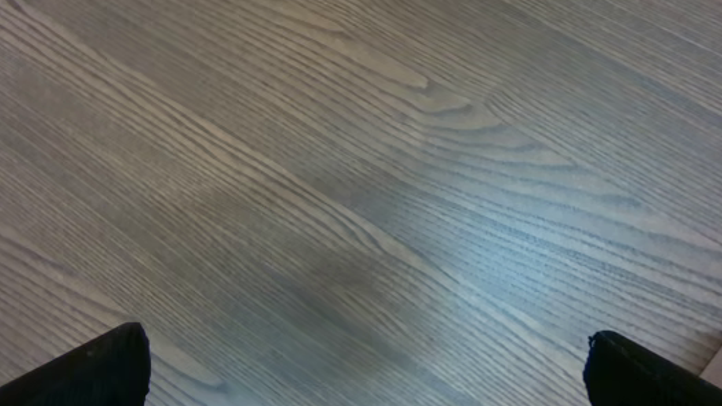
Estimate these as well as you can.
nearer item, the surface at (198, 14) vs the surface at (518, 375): the surface at (518, 375)
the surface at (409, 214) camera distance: 0.35 meters
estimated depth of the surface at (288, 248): 0.35 meters
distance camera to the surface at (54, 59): 0.38 meters
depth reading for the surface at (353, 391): 0.34 meters
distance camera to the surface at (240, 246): 0.35 meters
